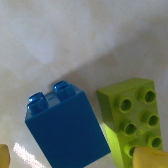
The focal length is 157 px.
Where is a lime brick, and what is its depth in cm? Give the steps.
Location: (132, 122)
Edge pixels: (107, 134), (159, 121)
Size in pixels = sqrt((159 - 107)^2 + (134 - 121)^2) = 54 px
Physical size: about 3.5 cm
Depth = focal length * physical size / size in pixels = 157 * 3.5 / 54 = 10.2 cm
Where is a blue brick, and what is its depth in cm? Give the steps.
Location: (64, 137)
Edge pixels: (37, 143), (93, 111)
Size in pixels = sqrt((93 - 37)^2 + (143 - 111)^2) = 64 px
Physical size: about 3.4 cm
Depth = focal length * physical size / size in pixels = 157 * 3.4 / 64 = 8.3 cm
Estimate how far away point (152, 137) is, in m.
0.10
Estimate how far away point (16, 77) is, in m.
0.10
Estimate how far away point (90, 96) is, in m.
0.11
